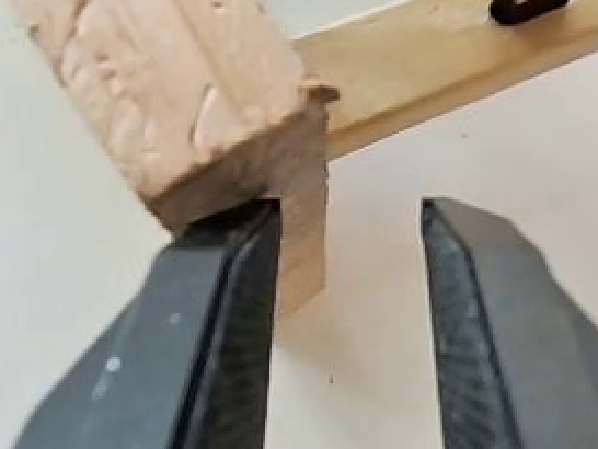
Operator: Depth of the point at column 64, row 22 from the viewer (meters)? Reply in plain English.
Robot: Estimated at 0.085m.
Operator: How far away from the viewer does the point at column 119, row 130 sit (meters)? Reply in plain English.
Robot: The camera is 0.082m from the point at column 119, row 130.
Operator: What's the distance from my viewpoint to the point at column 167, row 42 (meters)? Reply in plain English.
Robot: 0.084m, roughly.
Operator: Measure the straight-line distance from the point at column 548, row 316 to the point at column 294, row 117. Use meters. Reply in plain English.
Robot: About 0.038m apart.
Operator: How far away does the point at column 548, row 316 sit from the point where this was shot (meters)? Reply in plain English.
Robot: Roughly 0.068m from the viewpoint.
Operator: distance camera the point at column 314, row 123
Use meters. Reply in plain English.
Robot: That's 0.085m.
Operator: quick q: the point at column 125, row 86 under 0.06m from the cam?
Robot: no
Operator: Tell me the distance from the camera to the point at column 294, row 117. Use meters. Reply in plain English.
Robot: 0.081m, roughly.
